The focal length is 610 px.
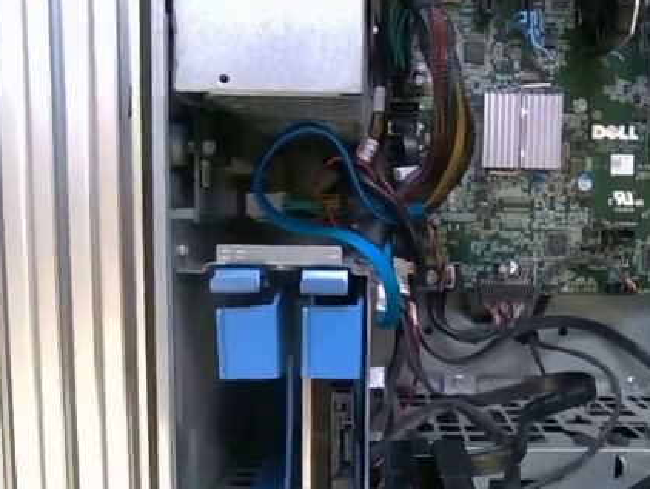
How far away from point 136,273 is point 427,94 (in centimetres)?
20.4

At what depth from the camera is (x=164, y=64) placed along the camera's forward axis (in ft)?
0.667

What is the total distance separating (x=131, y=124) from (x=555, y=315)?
27.5 cm

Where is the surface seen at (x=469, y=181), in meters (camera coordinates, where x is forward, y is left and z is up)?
(0.342, -0.082, 0.036)

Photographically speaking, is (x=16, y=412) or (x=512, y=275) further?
(x=16, y=412)

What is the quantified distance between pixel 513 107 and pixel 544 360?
0.490ft

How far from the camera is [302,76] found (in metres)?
0.203

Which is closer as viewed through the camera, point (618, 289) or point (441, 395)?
point (618, 289)

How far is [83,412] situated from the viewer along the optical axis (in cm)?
39.1

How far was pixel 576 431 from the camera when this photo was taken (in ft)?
0.948

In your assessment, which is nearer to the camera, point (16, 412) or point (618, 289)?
point (618, 289)

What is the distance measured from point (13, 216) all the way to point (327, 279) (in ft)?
0.845

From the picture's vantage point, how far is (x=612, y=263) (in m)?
0.338

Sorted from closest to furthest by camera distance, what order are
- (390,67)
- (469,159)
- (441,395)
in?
1. (469,159)
2. (390,67)
3. (441,395)

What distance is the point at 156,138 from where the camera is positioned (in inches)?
8.01

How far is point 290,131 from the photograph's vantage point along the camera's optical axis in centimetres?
25.2

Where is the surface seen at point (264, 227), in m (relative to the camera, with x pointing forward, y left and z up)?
(0.266, 0.026, 0.007)

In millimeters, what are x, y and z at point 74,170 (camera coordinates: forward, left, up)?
(379, 149, 44)

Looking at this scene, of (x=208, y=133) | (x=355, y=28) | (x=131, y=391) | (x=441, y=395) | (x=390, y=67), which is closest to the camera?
(x=355, y=28)

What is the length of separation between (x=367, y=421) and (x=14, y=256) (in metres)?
0.266

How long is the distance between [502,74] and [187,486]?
263 millimetres

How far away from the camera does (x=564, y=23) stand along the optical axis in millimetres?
332

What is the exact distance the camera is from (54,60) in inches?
14.80
